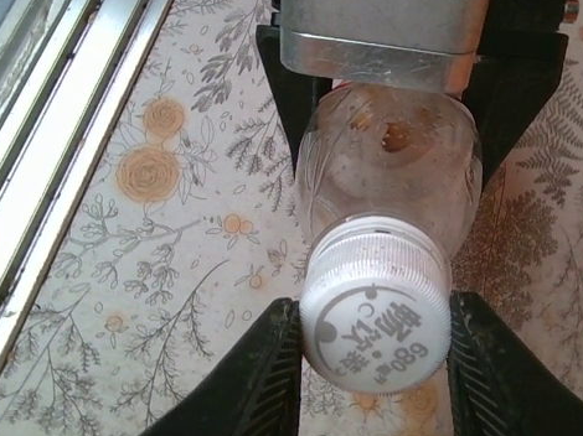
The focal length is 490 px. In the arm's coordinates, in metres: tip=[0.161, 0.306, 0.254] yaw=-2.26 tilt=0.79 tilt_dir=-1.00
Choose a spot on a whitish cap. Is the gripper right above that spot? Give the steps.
Whitish cap: at (375, 320)
Where the gripper would land: (372, 318)
Gap right in the image: about -0.002 m
Gap up in the image: about -0.001 m
Image right, in the arm's axes = (cos(yaw), sin(yaw)) = (cos(-2.26), sin(-2.26)) = (-0.636, -0.772)
Image up, in the arm's axes = (-sin(yaw), cos(yaw)) = (0.772, -0.636)
Move = gap right * image right + gap up * image up = -0.002 * (-0.636, -0.772) + (-0.001) * (0.772, -0.636) = (0.001, 0.002) m
Target = tip + move = (0.161, 0.306) + (0.001, 0.002) = (0.162, 0.308) m
Length of the move = sqrt(0.001^2 + 0.002^2) = 0.002 m
Lined up (within 0.02 m)? 0.002 < 0.02, so yes
